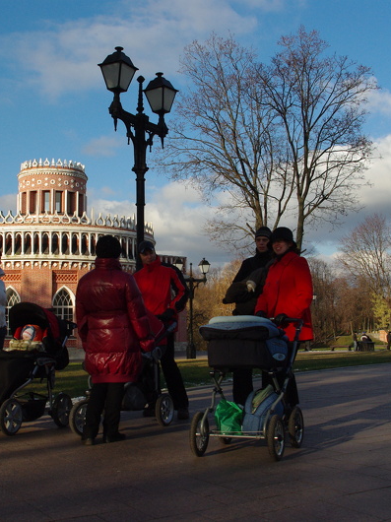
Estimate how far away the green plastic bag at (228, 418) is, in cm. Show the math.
Endpoints: (226, 399), (226, 433)
Actual span ≈ 29.4 cm
Span in pixels = 433 - 399 = 34 px
Focal length ≈ 610 px
Distance from the camera = focal length * actual span / span in pixels = 610 * 29.4 / 34 = 527.5 cm
